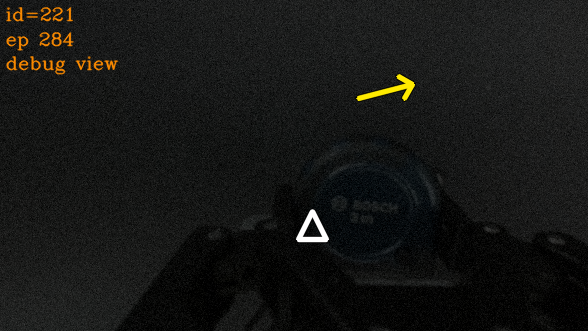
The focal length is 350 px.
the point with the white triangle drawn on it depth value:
5.9 inches
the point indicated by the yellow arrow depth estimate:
10.0 inches
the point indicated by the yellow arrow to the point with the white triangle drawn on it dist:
6.1 inches
